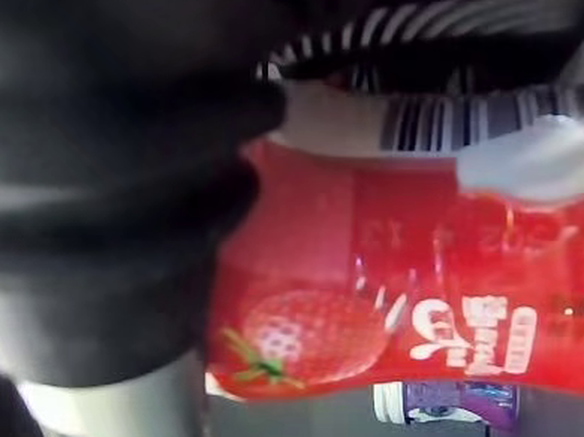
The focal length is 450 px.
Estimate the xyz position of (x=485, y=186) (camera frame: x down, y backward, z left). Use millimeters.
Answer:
(-5, -76, -33)

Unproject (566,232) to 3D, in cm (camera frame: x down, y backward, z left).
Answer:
(0.2, -7.0, -4.4)

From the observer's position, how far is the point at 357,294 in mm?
78

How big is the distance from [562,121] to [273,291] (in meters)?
0.057

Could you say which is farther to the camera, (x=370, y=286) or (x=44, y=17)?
(x=370, y=286)

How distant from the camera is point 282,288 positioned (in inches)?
3.11

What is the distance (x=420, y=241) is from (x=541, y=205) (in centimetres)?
2.0

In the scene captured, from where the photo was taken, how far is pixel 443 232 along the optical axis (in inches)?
2.96

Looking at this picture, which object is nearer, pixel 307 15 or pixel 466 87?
pixel 307 15

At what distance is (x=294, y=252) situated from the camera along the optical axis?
0.079m

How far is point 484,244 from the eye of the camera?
73 mm

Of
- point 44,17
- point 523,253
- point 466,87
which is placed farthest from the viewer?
point 466,87

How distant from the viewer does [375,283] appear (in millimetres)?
77

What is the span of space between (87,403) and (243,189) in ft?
0.144

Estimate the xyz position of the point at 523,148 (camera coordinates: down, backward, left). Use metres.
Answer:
(-0.012, -0.075, -0.039)

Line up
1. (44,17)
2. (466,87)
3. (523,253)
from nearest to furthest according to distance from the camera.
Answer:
1. (44,17)
2. (523,253)
3. (466,87)

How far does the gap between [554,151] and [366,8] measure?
37 mm

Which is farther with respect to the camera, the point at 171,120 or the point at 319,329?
the point at 319,329

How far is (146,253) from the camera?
6.1cm

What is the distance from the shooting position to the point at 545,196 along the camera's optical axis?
0.072 meters

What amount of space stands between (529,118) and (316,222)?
41 mm

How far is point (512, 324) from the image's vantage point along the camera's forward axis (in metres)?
0.077

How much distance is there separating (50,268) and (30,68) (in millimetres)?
23
